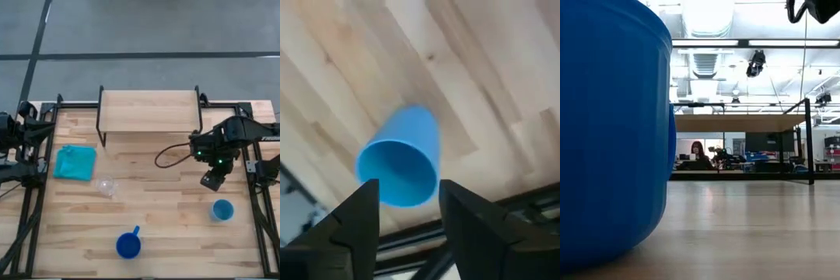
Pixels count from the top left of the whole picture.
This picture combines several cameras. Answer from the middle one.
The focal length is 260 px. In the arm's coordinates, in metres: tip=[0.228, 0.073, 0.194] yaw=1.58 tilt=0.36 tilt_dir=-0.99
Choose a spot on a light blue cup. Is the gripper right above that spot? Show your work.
Light blue cup: at (401, 158)
Going straight down, the gripper lands at: (459, 67)
Offset right in the image ≈ -0.050 m
Offset up in the image ≈ -0.101 m
Image right, in the arm's axes = (cos(yaw), sin(yaw)) = (cos(1.58), sin(1.58)) = (-0.009, 1.000)
Image up, in the arm's axes = (-sin(yaw), cos(yaw)) = (-1.000, -0.009)
Move = offset right × image right + offset up × image up = -0.050 × (-0.009, 1.000) + (-0.101) × (-1.000, -0.009) = (0.101, -0.049) m
Goal = tip + move = (0.228, 0.073) + (0.101, -0.049) = (0.329, 0.024) m
Length of the move = √(0.101² + (-0.049)²) = 0.112 m
Lined up (within 0.02 m)? 0.112 ≥ 0.02, so no
